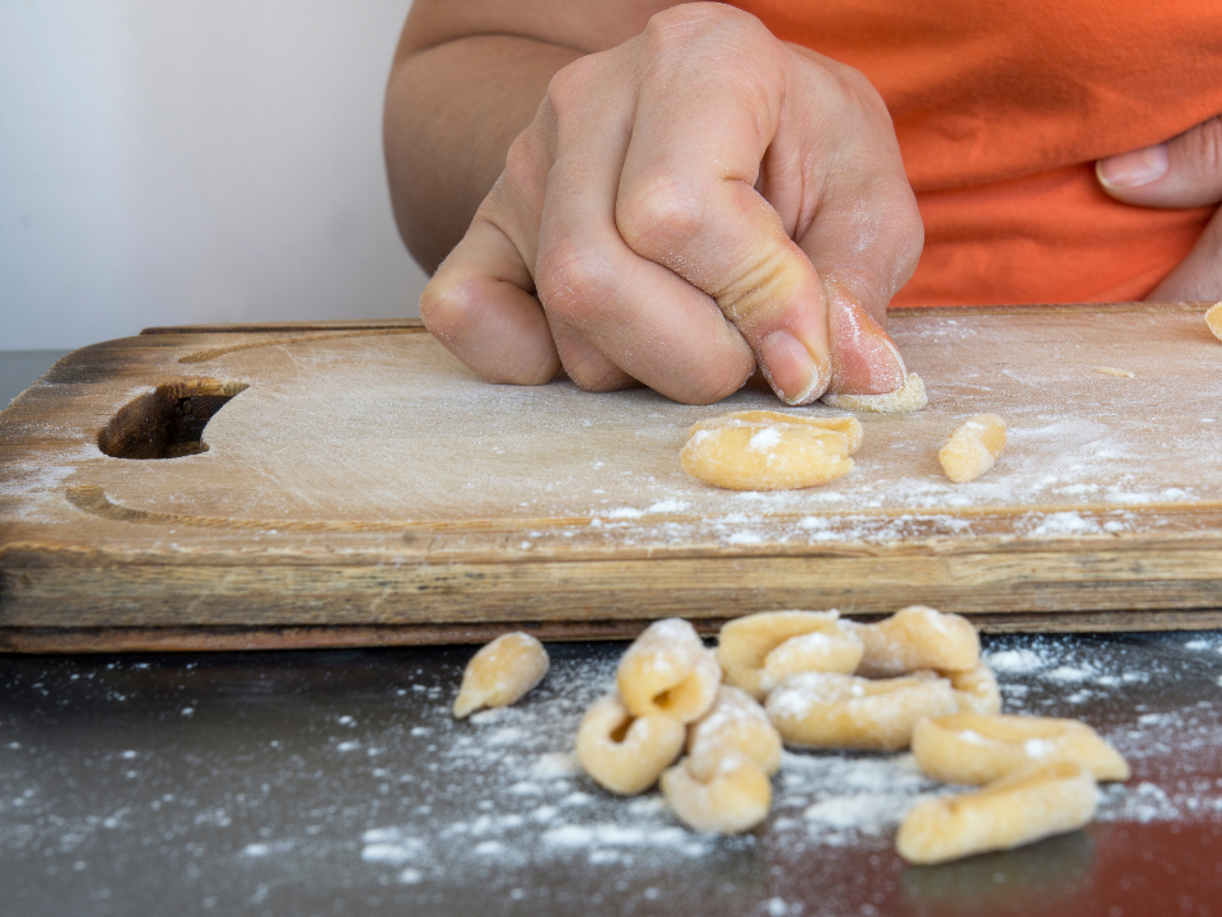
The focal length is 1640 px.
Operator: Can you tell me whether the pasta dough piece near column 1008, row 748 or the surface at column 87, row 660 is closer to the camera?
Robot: The pasta dough piece near column 1008, row 748.
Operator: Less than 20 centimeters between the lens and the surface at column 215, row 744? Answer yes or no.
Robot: No
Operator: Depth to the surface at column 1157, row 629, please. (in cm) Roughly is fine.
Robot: Roughly 36 centimeters from the viewpoint.
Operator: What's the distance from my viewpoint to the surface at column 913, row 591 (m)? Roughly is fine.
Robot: Around 0.36 meters.
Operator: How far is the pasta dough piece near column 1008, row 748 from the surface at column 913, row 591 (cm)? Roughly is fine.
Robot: It's about 6 centimeters.
